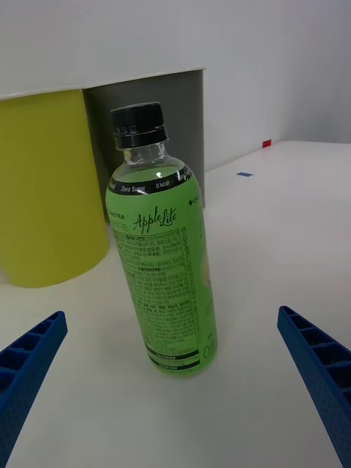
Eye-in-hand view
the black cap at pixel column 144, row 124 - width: 2.9 cm.
